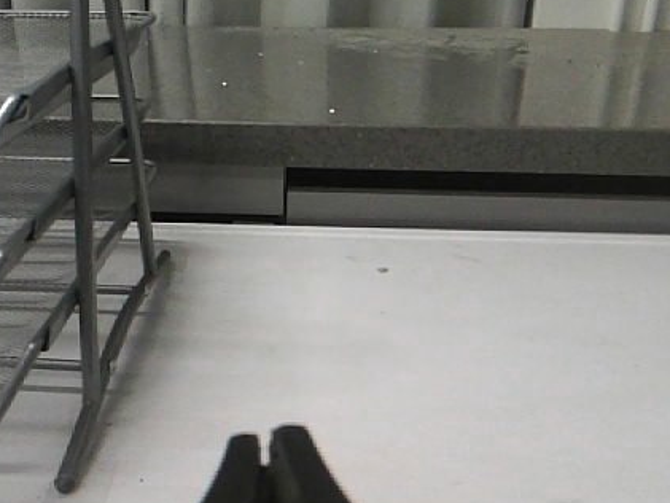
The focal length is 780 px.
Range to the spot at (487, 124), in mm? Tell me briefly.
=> About 673 mm.
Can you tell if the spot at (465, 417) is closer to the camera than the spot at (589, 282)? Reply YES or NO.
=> YES.
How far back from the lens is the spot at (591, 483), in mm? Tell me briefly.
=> Estimated at 407 mm.
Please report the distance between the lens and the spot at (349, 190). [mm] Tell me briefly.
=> Looks like 696 mm.
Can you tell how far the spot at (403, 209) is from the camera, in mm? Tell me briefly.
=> Around 703 mm.
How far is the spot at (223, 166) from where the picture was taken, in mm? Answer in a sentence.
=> Its depth is about 679 mm.
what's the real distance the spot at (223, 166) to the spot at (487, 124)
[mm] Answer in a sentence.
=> It comes to 225 mm.
